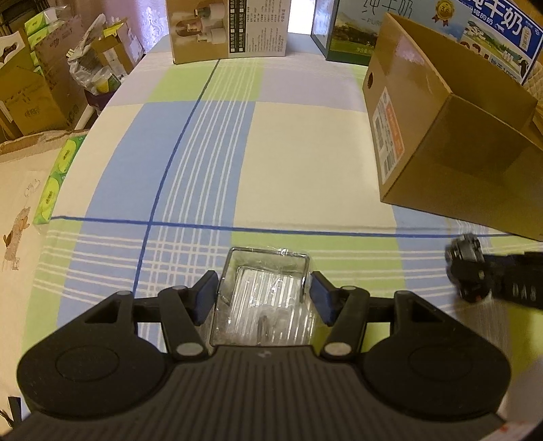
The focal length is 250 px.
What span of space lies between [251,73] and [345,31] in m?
0.17

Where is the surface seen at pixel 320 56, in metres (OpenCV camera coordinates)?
(0.097, -0.278, 0.370)

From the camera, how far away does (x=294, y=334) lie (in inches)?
5.87

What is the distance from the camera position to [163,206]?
20.9cm

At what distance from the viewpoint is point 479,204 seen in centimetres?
18.4

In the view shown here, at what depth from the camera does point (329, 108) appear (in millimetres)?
289

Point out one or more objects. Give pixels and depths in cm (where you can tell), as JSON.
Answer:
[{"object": "clear plastic container", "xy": [263, 299]}, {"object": "plaid-covered tabletop", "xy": [288, 152], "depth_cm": 24.6}]

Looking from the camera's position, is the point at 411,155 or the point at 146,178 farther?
the point at 146,178

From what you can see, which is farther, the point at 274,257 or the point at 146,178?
the point at 146,178

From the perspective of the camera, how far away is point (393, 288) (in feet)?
0.59

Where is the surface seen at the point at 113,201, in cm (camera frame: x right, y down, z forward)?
(-14.2, -1.4, 20.8)

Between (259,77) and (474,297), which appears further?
(259,77)

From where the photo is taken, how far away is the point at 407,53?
0.17 meters

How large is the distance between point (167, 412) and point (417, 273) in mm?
214

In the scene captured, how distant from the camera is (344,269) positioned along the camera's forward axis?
0.19 meters

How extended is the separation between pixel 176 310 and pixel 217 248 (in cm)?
11.3

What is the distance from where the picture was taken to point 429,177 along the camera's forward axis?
176mm

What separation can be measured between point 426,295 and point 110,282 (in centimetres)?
26.3
